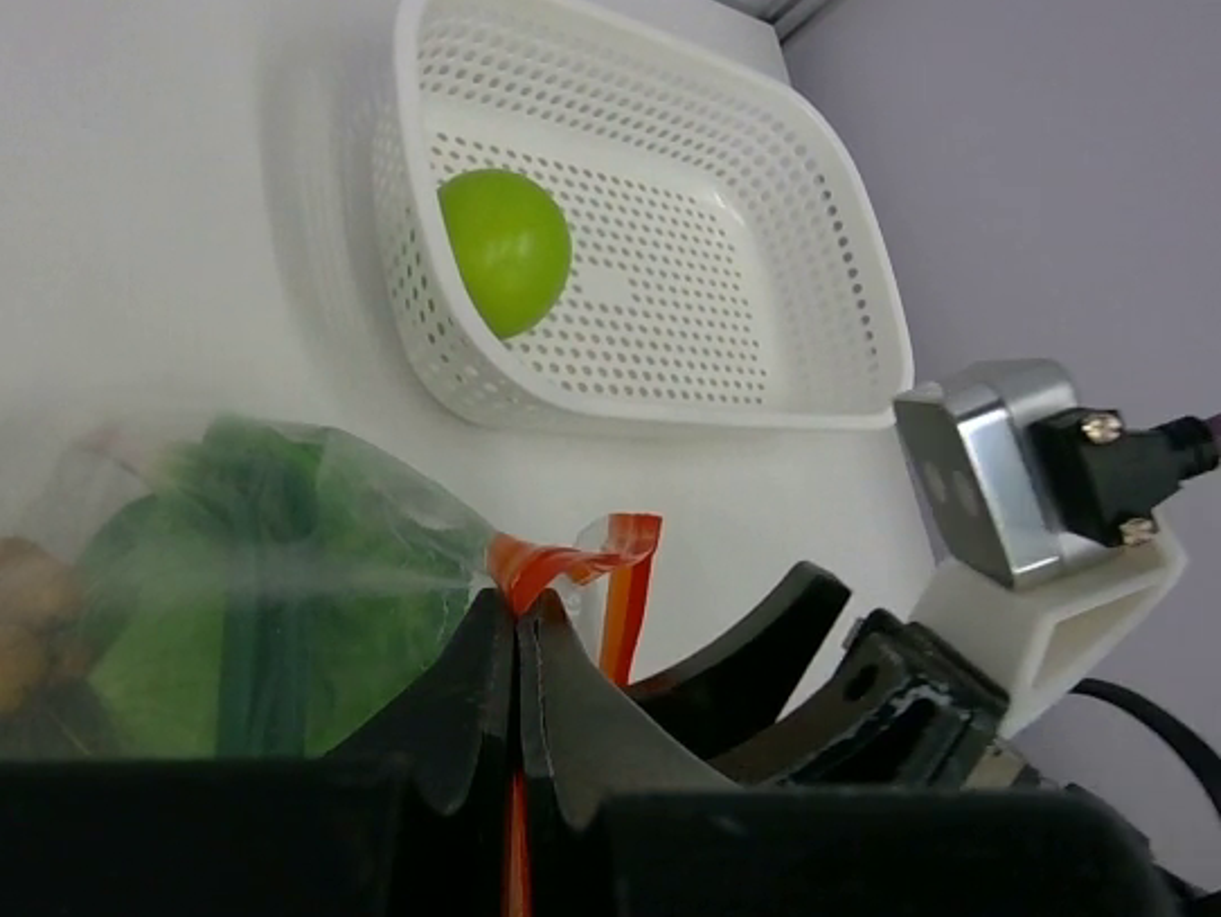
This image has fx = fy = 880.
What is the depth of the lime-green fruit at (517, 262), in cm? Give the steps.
Physical size ~ 7.3 cm
Edges: (487, 170), (537, 320)
Size in pixels = sqrt((537 - 487)**2 + (320 - 170)**2) = 158 px
Depth = focal length * physical size / size in pixels = 880 * 7.3 / 158 = 40.7 cm
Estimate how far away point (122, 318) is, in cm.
36.8
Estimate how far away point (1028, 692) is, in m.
0.157
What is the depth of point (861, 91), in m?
0.747
